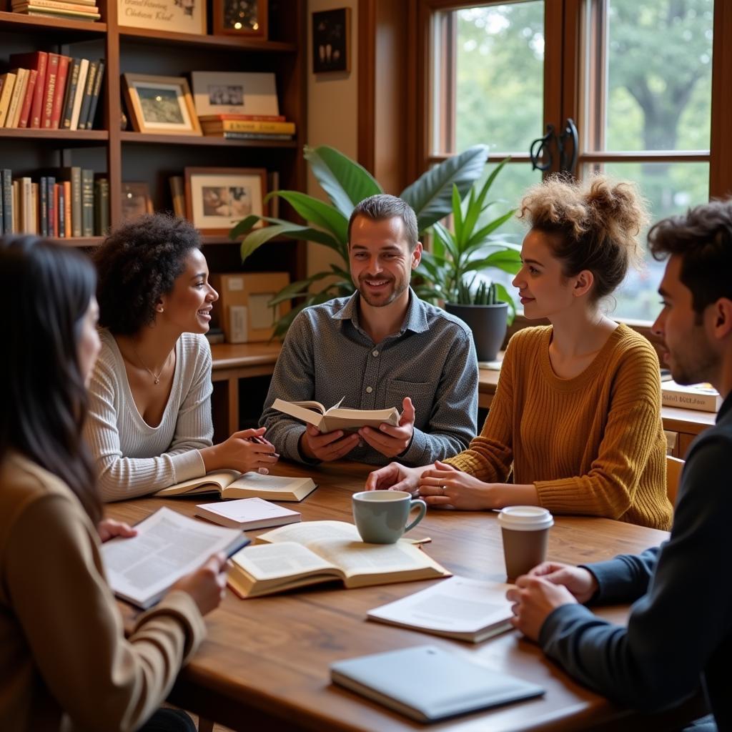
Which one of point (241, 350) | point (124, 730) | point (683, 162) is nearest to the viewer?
point (124, 730)

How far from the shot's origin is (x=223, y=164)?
176 inches

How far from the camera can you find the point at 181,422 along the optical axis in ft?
8.07

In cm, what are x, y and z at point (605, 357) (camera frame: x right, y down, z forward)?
(48, -2, 216)

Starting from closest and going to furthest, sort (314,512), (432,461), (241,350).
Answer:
(314,512) → (432,461) → (241,350)

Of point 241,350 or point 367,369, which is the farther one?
point 241,350

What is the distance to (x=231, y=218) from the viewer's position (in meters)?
4.31

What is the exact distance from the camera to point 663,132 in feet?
11.5

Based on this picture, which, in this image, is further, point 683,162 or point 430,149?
point 430,149

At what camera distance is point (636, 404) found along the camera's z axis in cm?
207

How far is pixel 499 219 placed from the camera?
3.61 meters

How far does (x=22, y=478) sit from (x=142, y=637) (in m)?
0.28

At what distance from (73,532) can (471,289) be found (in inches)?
110

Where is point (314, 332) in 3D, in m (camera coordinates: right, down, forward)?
(-0.13, -0.08, 2.71)

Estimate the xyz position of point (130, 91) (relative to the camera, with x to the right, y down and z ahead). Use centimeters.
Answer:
(-86, -101, 394)

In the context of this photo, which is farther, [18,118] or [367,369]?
[18,118]

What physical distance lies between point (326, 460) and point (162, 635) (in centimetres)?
104

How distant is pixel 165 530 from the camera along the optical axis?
5.64ft

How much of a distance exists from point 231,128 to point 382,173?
611mm

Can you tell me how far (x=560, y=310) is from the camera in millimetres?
2248

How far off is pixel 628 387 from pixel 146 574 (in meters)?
1.01

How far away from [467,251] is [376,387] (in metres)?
1.25

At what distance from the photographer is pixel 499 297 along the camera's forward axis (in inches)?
146
